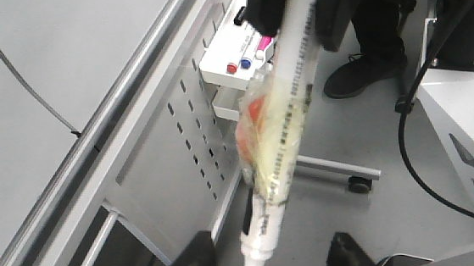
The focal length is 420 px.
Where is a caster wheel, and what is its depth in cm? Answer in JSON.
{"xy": [359, 185], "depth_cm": 118.4}
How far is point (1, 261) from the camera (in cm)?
31.3
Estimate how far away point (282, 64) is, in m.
0.127
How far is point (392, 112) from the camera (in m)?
1.377
